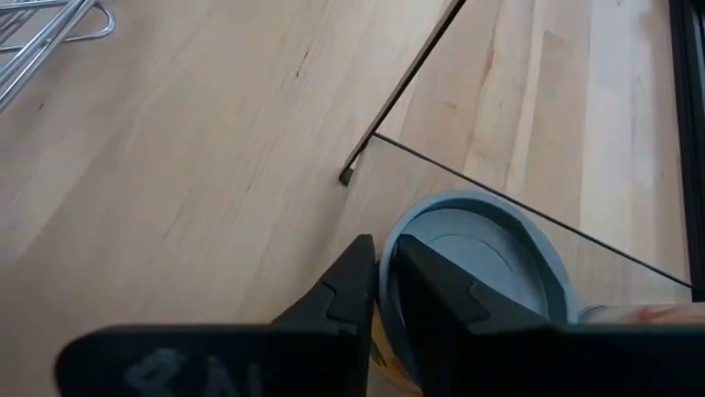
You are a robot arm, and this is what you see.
(1) which is deeper the short can seen at 485,259 or point 331,117
Solution: point 331,117
(2) For this image, determine the depth of point 82,191. (in inches) No need to be exact. Digits only.
Solution: 7
(3) Is point 692,247 further back in the scene than point 587,74? (Y/N)
Solution: N
